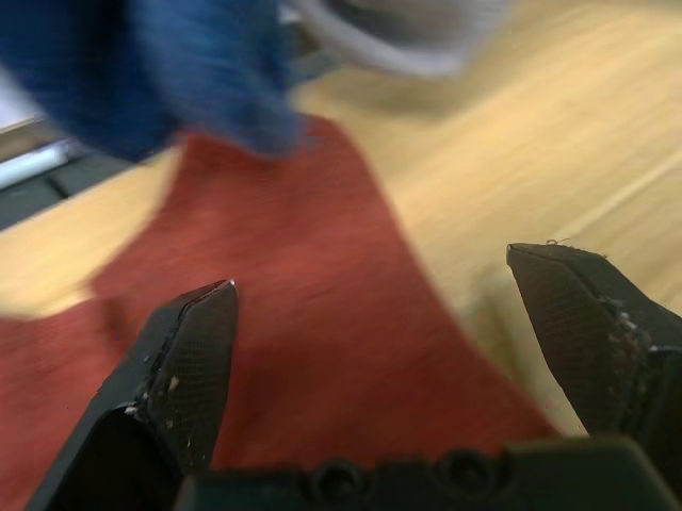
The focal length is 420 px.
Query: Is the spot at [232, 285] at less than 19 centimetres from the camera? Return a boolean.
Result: true
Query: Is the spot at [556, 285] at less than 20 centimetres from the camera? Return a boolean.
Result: true
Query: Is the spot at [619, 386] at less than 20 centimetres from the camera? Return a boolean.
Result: true
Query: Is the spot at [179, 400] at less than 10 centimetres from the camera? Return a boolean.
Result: true
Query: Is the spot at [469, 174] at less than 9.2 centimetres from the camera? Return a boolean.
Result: false
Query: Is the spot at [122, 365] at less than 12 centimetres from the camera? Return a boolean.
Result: true
